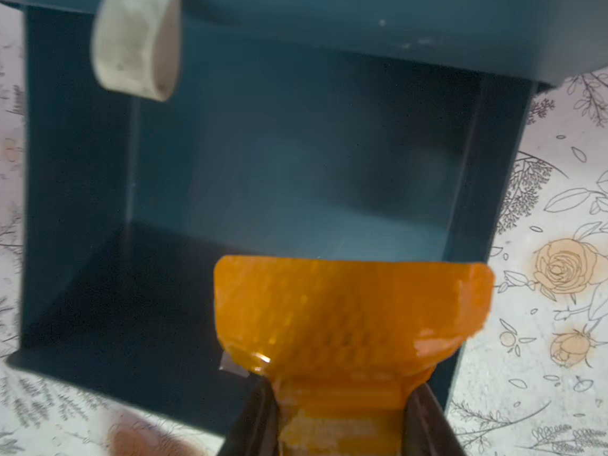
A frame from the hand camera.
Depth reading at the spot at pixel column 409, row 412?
Roughly 8.1 centimetres.

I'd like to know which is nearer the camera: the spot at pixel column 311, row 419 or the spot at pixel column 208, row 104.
The spot at pixel column 311, row 419 is in front.

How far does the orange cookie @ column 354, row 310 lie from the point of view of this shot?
Roughly 7.4 centimetres.

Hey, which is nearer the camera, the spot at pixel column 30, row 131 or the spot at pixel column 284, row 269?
The spot at pixel column 284, row 269 is the nearer one.

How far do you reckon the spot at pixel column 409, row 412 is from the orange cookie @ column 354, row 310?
Estimated: 2.7 centimetres.

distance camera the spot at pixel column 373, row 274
I'd estimate 7.3 centimetres.

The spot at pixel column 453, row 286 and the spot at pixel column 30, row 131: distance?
Approximately 16.6 centimetres.

